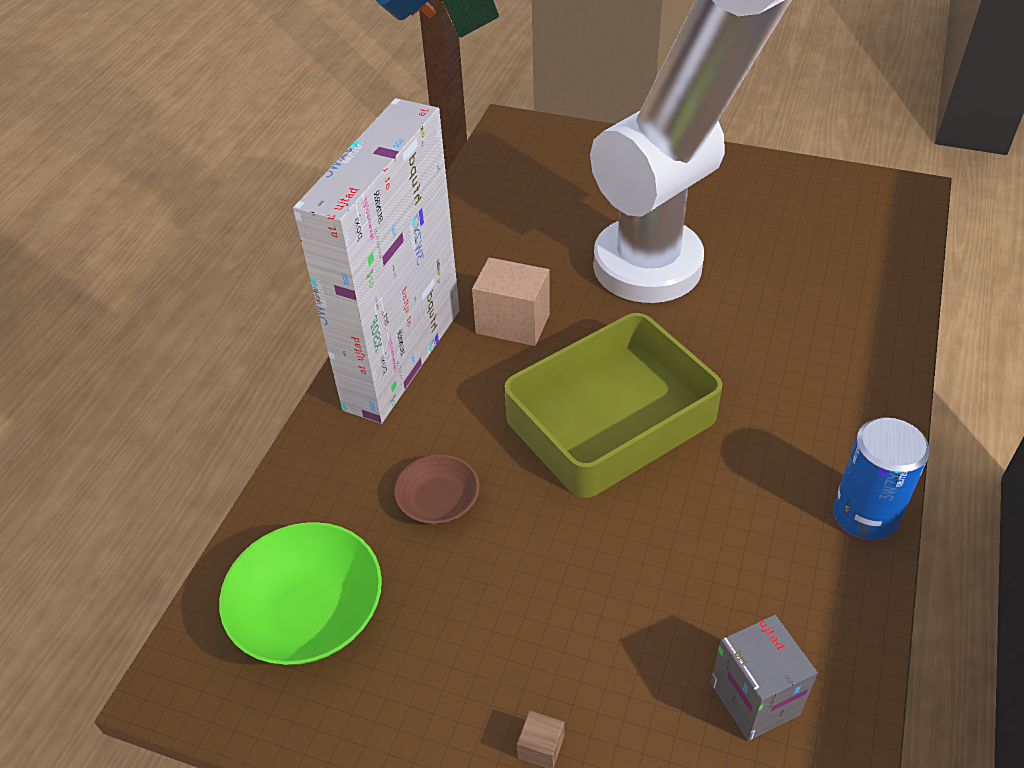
The estimated distance from the box @ (511,301) to the bowl @ (300,593) is 41.2 centimetres.
The scene depth at the box @ (511,301) is 117.4 centimetres.
The depth of the can @ (880,478) is 94.0 centimetres.
The photo places the spot at pixel (11,701) at a depth of 158.7 centimetres.
The camera is separated from the bowl @ (300,593) by 99.2 centimetres.
Depth comparison of the spot at pixel (429,110) and the spot at pixel (829,253): the farther is the spot at pixel (829,253).
